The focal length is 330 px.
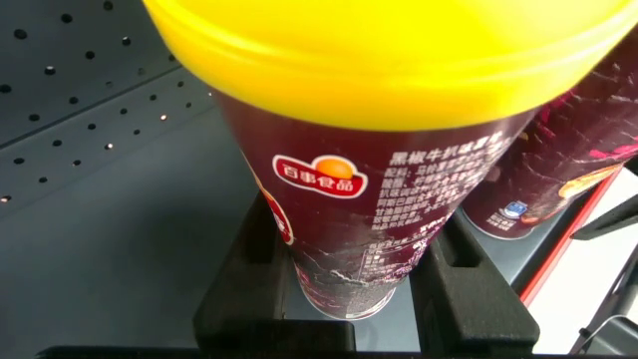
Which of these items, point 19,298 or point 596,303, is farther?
point 596,303

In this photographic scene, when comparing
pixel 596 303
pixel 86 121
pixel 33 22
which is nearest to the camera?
pixel 33 22

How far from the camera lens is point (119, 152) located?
0.26 m

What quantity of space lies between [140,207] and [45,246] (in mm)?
65

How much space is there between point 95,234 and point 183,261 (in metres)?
0.07

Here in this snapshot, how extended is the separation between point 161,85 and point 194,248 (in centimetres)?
12.9

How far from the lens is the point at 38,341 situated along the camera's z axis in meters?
0.20

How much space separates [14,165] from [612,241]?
0.63 metres

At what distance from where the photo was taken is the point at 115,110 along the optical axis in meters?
0.24

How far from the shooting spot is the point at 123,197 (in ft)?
0.83

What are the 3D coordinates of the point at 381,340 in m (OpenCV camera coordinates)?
(0.041, 0.103, 0.213)

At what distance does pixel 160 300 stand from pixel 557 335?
17.00 inches

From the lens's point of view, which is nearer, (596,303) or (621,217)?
(621,217)

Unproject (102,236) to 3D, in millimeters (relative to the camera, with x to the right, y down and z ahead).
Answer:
(-158, 38, 235)

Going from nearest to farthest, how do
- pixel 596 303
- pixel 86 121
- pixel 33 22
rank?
pixel 33 22 < pixel 86 121 < pixel 596 303

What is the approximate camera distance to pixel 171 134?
0.29 meters

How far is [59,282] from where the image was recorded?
217 mm

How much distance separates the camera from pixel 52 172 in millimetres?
236

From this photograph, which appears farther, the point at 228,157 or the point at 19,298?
the point at 228,157

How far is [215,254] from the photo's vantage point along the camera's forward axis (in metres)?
0.24

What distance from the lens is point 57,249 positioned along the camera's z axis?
0.23 metres

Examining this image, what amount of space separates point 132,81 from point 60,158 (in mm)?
76

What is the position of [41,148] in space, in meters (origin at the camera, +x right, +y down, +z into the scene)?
(-0.190, -0.025, 0.220)
